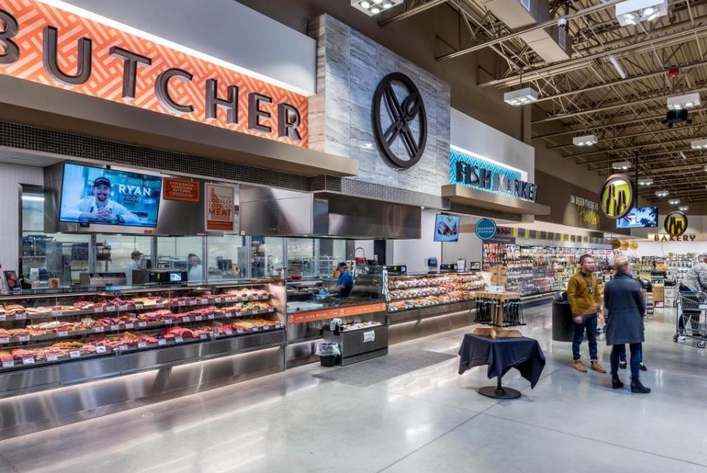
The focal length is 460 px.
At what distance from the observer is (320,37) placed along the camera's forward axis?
7.74 metres

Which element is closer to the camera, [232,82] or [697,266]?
[232,82]

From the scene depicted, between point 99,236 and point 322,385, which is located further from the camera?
point 99,236

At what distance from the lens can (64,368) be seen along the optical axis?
4483 millimetres

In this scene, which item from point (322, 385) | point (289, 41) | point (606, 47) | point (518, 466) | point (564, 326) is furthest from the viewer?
point (606, 47)

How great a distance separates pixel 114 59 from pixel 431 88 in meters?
6.87

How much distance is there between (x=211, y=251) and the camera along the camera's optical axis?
11380 millimetres

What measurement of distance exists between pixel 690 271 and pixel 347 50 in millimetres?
8616

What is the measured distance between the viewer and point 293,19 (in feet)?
24.9

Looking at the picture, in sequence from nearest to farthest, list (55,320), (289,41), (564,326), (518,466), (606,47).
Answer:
(518,466), (55,320), (289,41), (564,326), (606,47)

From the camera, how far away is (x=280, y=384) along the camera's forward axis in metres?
6.07

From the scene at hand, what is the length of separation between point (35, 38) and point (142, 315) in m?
3.21

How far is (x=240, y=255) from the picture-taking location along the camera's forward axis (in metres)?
11.6

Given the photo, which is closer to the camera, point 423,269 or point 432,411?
point 432,411

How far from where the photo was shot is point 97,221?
5.36 metres

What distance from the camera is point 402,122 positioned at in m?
9.36

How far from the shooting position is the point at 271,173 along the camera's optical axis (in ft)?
23.9

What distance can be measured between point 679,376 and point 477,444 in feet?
15.0

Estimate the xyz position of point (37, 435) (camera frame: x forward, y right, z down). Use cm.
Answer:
(421, -306, 191)

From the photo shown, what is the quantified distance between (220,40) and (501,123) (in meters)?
10.3

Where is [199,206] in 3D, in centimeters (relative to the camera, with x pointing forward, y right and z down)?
(667, -228, -43)

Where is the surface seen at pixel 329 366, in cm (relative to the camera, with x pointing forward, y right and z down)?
(712, -39, 204)

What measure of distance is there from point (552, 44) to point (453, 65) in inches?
131
